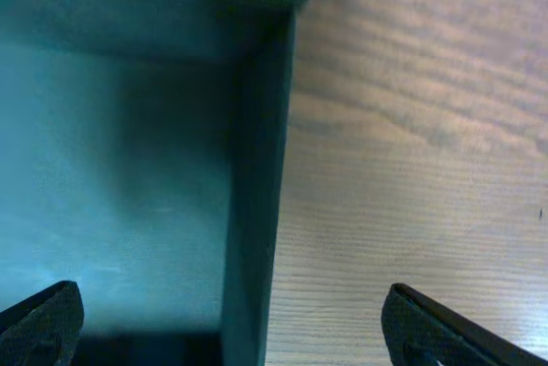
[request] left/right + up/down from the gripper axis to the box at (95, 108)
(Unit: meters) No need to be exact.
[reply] Go 0.07 meters left and 0.03 meters up.
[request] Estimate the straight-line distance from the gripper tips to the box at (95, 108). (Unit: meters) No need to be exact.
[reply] I estimate 0.12 meters.
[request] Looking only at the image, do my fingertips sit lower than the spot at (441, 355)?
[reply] No.
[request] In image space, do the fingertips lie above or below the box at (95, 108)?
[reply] The fingertips appear below the box at (95, 108) in the image.
